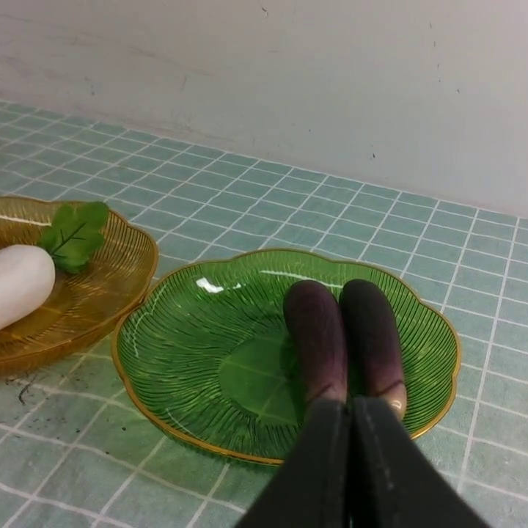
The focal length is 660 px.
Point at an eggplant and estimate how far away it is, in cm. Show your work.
Position in the image: (368, 314)
Edges: (354, 355), (400, 344)
Apparent span = √((400 - 354)² + (355 - 344)²) = 47 px
Physical span ≈ 3.6 cm
Depth = focal length · physical span / apparent span = 660 · 3.6 / 47 = 50.6 cm
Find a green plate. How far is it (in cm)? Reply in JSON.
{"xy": [202, 343], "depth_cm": 53.5}
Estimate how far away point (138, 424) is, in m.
0.451
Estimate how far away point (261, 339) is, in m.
0.550
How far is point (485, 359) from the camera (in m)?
0.561
